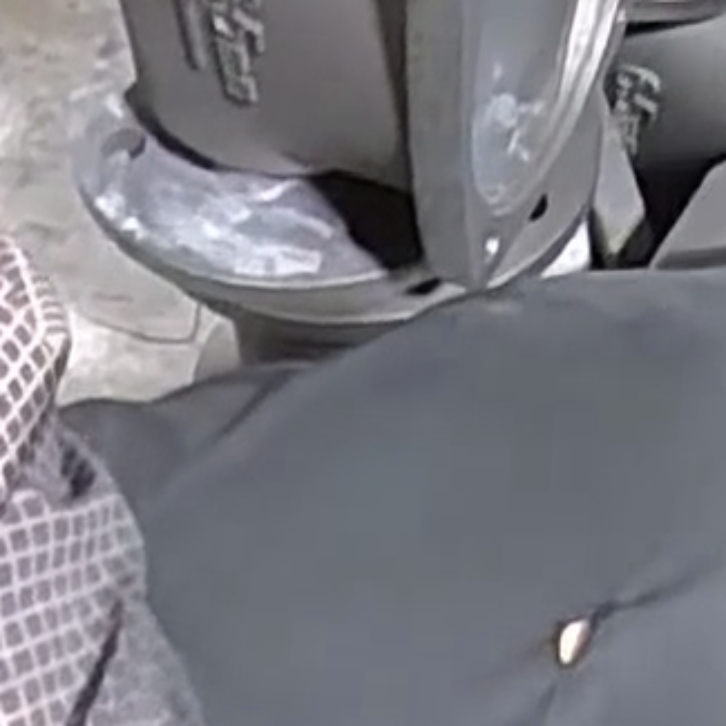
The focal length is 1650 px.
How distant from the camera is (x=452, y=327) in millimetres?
264

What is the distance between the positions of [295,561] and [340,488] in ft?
0.044

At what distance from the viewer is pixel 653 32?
663 mm

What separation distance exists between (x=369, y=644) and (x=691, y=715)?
0.149ft

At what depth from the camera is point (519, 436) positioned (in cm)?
24.7

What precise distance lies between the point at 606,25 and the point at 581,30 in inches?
0.72

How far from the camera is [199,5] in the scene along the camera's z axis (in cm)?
48.2

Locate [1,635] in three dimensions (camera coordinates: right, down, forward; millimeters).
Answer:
(-44, 33, 205)

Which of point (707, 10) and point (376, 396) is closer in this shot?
point (376, 396)

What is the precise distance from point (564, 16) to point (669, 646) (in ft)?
1.150

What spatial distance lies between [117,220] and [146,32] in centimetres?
7.8

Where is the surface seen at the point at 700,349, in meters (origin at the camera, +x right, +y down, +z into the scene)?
(0.049, -0.002, 0.242)

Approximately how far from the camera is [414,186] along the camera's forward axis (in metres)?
0.478

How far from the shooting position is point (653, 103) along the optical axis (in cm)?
69.6

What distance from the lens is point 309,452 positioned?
26.1cm

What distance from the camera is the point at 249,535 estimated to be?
255mm

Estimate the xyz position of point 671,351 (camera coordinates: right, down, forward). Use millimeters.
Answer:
(45, -2, 242)

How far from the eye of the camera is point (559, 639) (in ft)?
0.749

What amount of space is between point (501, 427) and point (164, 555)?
0.055 meters
